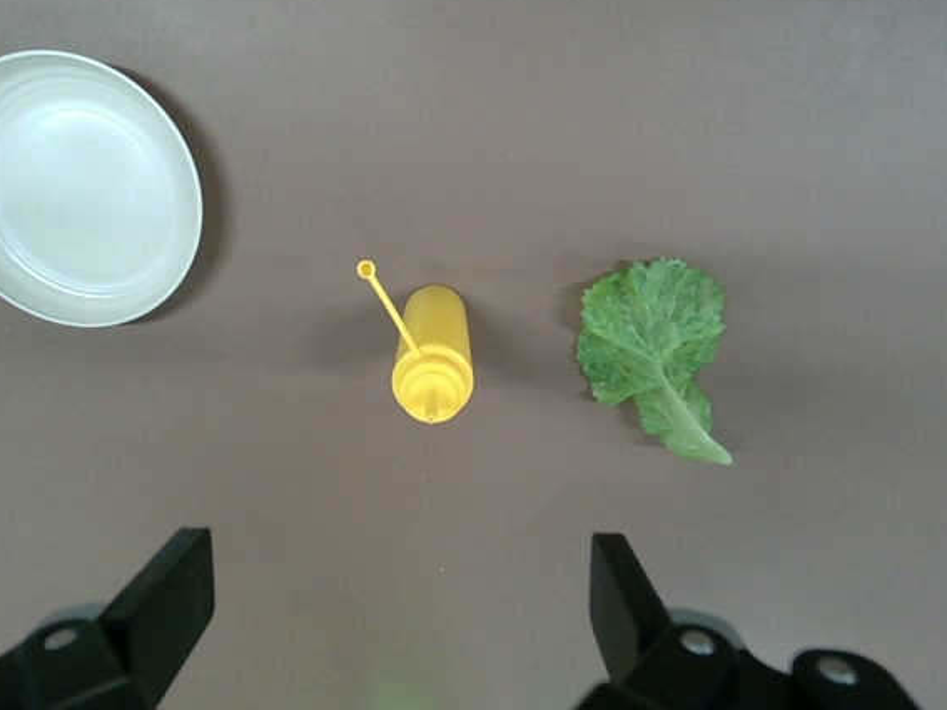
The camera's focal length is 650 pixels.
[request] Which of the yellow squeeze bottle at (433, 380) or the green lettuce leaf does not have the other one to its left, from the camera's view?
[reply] the yellow squeeze bottle
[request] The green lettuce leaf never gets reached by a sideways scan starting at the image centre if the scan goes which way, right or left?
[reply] left
